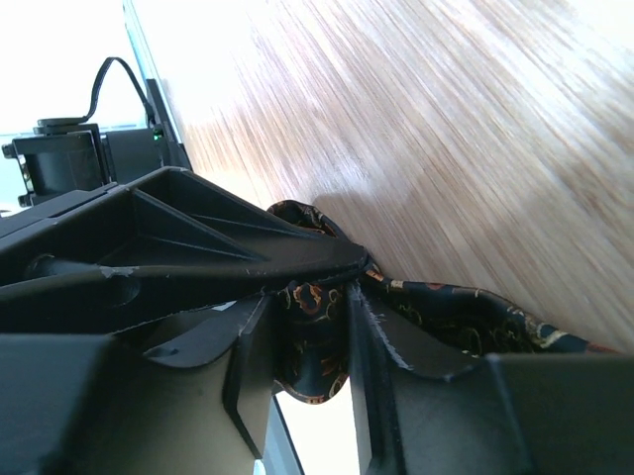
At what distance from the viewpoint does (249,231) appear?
140 mm

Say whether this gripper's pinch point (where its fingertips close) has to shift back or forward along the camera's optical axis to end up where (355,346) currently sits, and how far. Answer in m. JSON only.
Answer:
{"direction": "back", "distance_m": 0.032}

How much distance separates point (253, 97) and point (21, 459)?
20.3 cm

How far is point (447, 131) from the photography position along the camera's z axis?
0.099 m

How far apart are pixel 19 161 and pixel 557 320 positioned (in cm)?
43.3

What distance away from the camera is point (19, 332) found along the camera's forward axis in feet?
0.249

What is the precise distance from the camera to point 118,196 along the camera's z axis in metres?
0.118

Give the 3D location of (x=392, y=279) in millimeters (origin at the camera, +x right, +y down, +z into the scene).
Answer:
(25, 14, 130)

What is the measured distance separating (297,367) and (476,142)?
3.39 inches

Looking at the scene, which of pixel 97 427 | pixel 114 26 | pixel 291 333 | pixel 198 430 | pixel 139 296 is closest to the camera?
pixel 97 427

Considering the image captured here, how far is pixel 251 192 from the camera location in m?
0.245

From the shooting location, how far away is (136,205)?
4.87 inches

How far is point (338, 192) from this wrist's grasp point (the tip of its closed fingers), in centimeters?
3.7

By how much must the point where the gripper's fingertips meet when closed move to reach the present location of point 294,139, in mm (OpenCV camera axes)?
(-8, -62, 26)

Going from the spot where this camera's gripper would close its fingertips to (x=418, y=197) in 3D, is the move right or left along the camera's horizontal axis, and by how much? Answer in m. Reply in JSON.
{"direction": "right", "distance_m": 0.032}

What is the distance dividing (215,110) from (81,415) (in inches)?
10.67

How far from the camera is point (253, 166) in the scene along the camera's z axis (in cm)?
23.1

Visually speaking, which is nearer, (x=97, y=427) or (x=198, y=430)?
(x=97, y=427)

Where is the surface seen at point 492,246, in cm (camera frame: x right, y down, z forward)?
(4.2, 0.2, 9.4)

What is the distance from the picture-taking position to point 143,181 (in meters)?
0.130

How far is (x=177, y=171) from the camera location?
0.141 metres

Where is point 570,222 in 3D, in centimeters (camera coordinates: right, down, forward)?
(5.0, -0.3, 7.6)

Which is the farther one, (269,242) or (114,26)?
(114,26)

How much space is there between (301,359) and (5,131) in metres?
0.797

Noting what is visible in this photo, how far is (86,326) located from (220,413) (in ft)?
0.127

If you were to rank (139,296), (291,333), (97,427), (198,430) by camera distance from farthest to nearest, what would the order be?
(291,333), (139,296), (198,430), (97,427)

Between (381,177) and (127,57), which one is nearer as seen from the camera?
(381,177)
